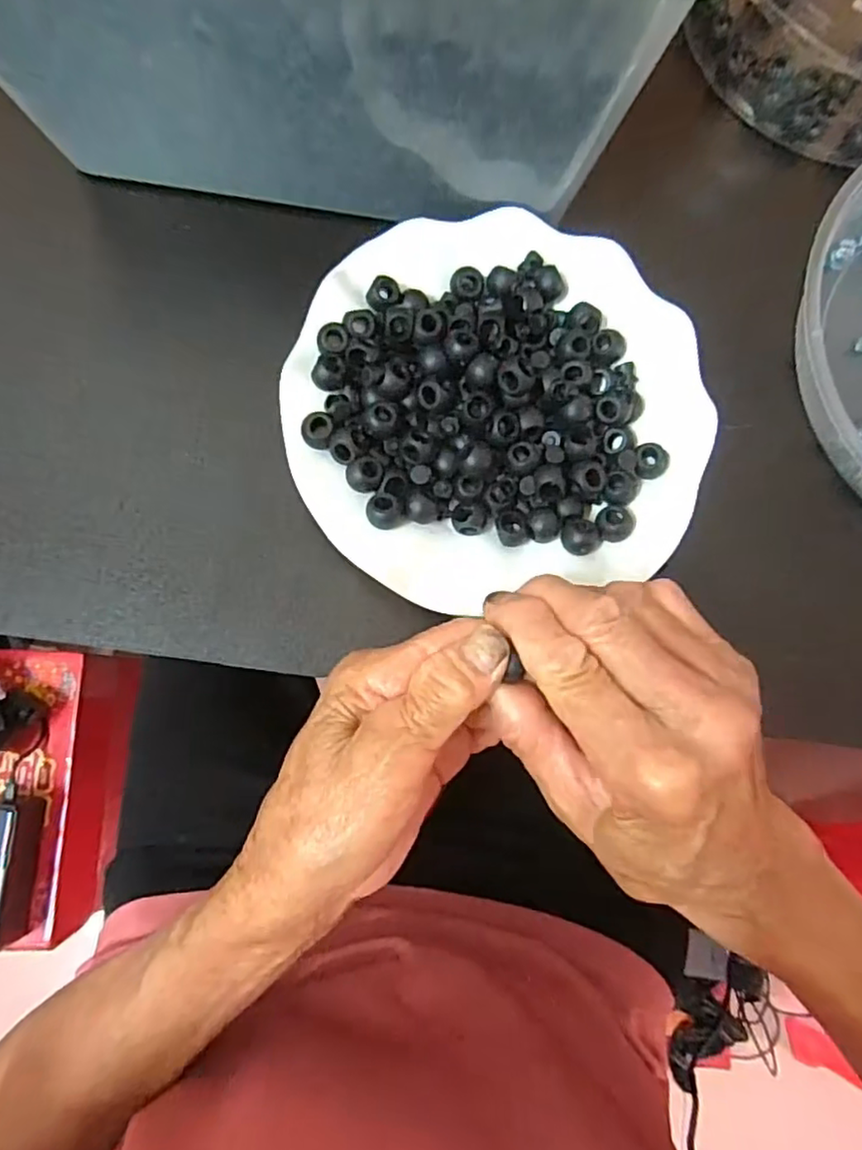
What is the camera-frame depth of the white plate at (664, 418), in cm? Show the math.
Edge pixels: (279, 410), (717, 413)
Actual size parallel to the image plane ≈ 19.1 cm
Apparent size = √((717 - 279)² + (413 - 410)²) = 438 px
Focal length ≈ 630 px
Distance from the camera = focal length · actual size / apparent size = 630 · 19.1 / 438 = 27.5 cm
